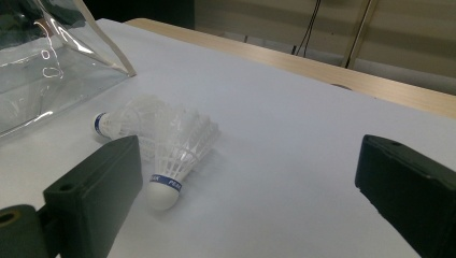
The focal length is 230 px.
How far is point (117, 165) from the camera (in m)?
0.075
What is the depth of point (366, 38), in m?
1.216
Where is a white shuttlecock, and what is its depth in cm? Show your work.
Location: (187, 132)
Edges: (178, 194), (189, 110)
Size in the image = √((189 − 178)² + (194 − 110)²) = 85 px
Real size ≈ 6.7 cm
Distance from the camera = focal length × real size / size in the image = 230 × 6.7 / 85 = 18.1 cm
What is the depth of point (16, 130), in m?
0.263
